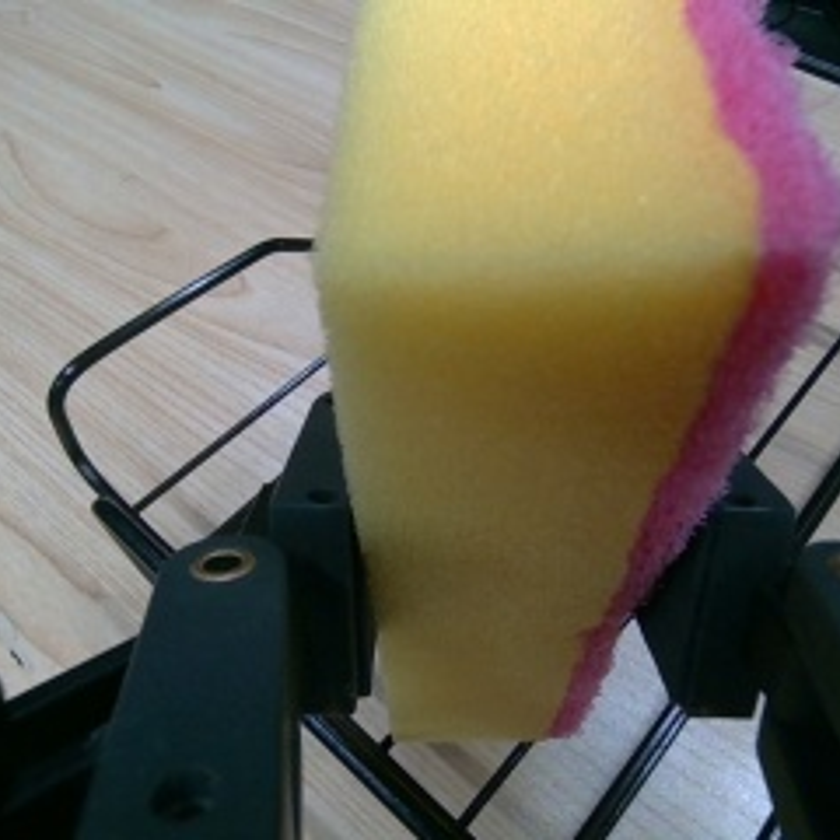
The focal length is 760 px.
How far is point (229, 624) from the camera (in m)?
0.06
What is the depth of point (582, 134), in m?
0.04
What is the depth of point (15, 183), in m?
0.28
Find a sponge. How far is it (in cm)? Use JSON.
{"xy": [579, 232], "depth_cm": 3.4}
